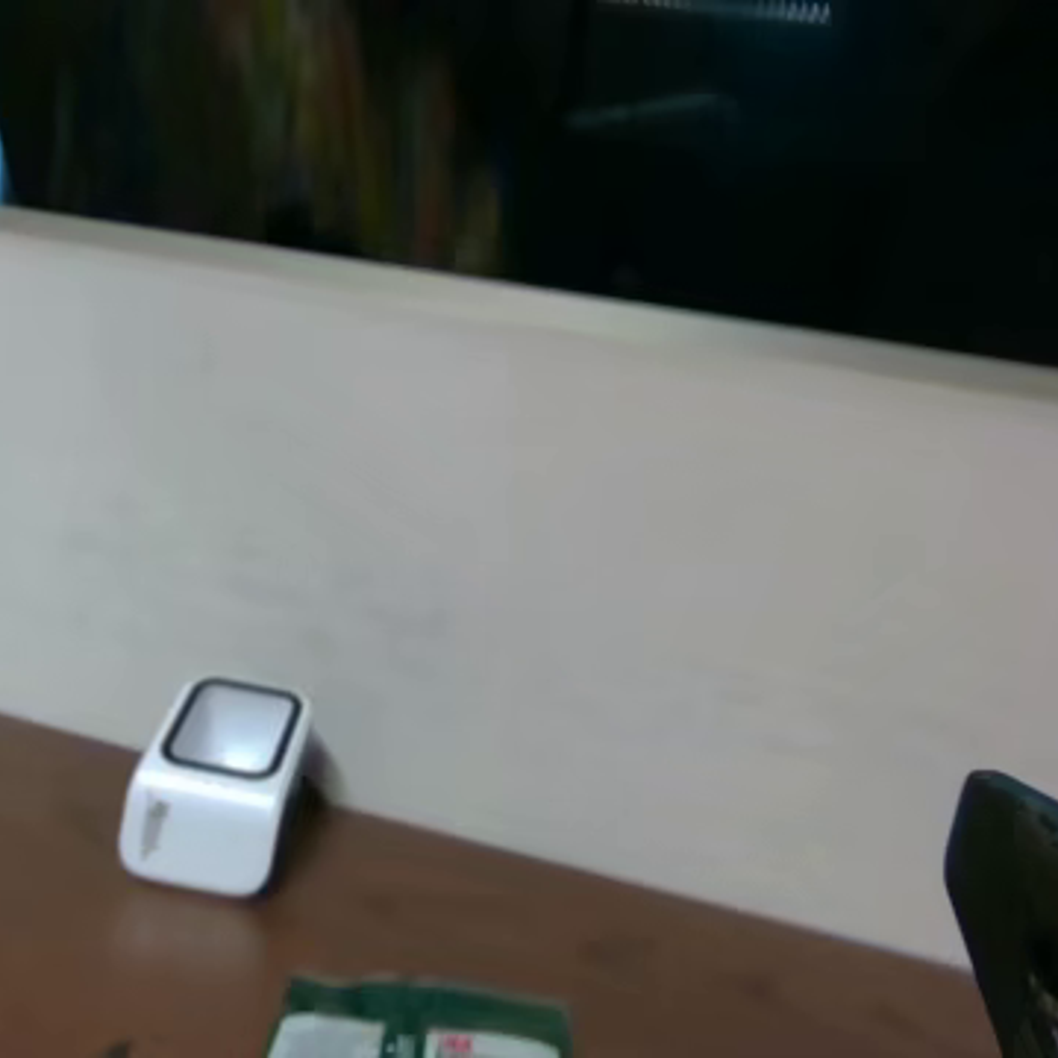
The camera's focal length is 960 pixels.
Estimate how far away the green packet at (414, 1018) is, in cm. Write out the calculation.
Real span ≈ 13.5 cm
Endpoints: (283, 1018), (565, 1018)
Apparent span = 565 - 283 = 282 px
Depth = focal length × real span / apparent span = 960 × 13.5 / 282 = 46.0 cm
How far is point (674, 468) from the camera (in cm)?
60.7
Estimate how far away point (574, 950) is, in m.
0.552
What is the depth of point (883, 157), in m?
0.591
